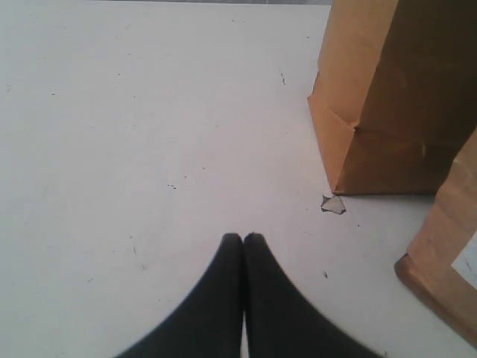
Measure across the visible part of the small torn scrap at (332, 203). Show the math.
Actual size ≈ 1.9 cm
Endpoints: (322, 202), (344, 206)
Size in the image = √((344 - 322)² + (206 - 202)²) = 22 px
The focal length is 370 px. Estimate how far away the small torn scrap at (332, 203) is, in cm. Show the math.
Depth = focal length × actual size / size in the image = 370 × 1.9 / 22 = 32.0 cm
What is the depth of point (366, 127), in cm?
27.4
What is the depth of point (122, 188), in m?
0.321
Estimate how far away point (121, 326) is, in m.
0.232
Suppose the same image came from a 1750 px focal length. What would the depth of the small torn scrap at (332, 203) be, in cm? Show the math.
Depth = focal length × actual size / size in the image = 1750 × 1.9 / 22 = 151.1 cm
